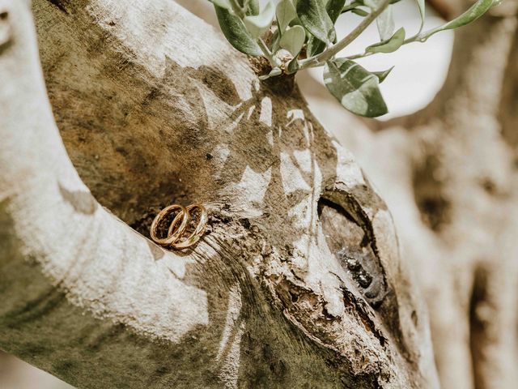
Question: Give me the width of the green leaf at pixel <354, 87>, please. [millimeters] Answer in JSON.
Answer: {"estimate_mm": 21}

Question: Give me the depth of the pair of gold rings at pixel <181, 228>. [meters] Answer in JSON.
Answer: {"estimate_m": 0.388}

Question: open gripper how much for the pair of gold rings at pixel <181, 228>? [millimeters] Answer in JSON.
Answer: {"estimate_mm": 31}

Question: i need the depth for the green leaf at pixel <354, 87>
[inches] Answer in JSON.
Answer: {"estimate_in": 15.0}

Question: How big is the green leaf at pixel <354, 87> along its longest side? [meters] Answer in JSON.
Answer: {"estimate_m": 0.038}

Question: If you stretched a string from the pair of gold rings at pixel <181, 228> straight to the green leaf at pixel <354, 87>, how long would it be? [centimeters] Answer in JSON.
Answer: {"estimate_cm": 11.0}

